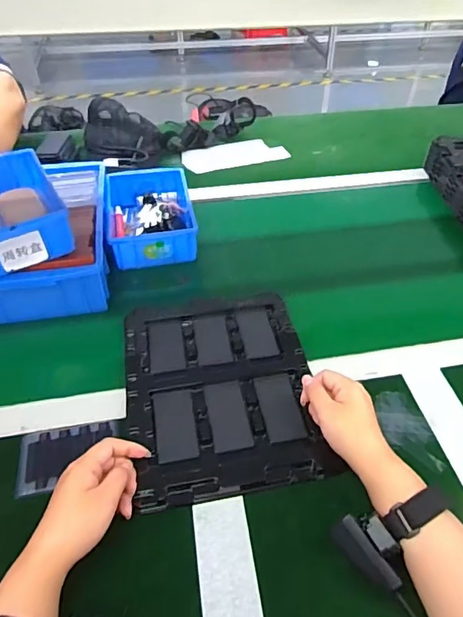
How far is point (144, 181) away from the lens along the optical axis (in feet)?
2.793

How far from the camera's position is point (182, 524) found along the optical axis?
0.459 meters

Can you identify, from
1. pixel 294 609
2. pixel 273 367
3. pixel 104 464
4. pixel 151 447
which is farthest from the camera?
pixel 273 367

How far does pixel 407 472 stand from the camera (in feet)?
1.429

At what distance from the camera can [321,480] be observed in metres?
0.479

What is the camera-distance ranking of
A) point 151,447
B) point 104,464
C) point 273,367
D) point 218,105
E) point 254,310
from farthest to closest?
1. point 218,105
2. point 254,310
3. point 273,367
4. point 151,447
5. point 104,464

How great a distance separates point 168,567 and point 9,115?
0.796m

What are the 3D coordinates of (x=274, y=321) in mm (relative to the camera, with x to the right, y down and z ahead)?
(58, 18, 642)

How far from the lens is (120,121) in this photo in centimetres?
95.8

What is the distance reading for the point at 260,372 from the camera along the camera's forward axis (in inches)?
22.89

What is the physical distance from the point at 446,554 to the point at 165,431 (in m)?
0.291

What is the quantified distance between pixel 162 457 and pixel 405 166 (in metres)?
0.824

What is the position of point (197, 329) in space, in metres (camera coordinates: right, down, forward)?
(-0.044, 0.028, 0.638)

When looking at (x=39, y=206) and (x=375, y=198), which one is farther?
(x=375, y=198)

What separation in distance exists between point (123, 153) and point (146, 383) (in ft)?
1.858

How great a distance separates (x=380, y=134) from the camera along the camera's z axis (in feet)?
3.555

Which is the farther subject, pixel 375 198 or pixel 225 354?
pixel 375 198

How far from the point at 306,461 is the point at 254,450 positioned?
5.5cm

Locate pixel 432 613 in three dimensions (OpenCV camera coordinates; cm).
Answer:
(16.3, 24.7, 38.2)

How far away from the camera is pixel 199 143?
3.396 feet

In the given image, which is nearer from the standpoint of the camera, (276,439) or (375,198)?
(276,439)

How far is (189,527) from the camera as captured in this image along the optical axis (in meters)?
0.458

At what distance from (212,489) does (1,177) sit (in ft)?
1.739
